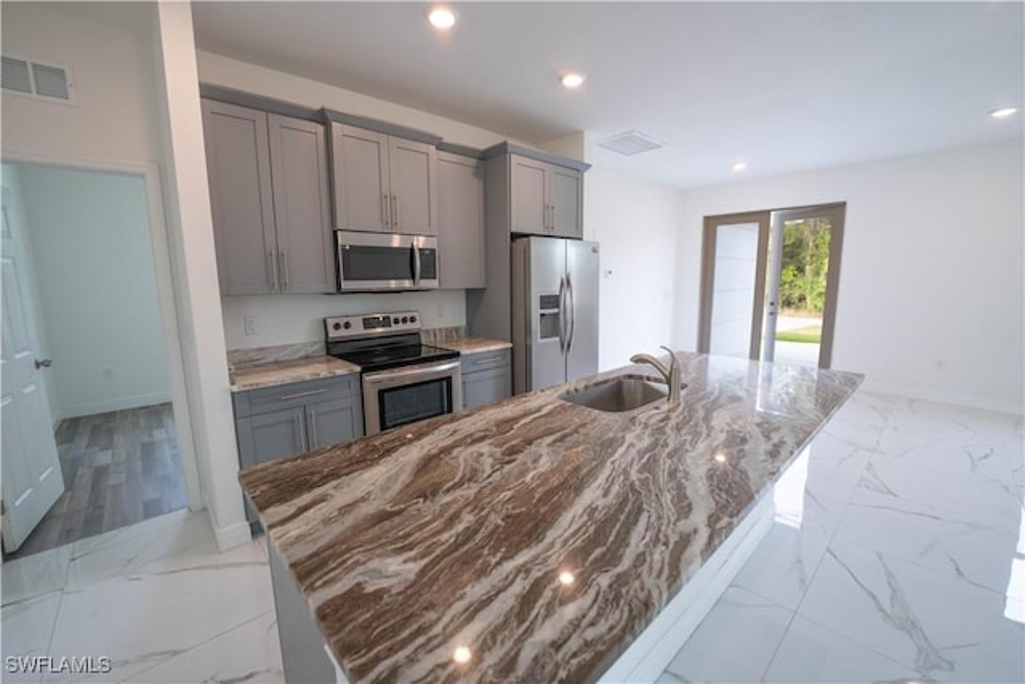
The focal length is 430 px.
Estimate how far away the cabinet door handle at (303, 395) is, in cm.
237.5
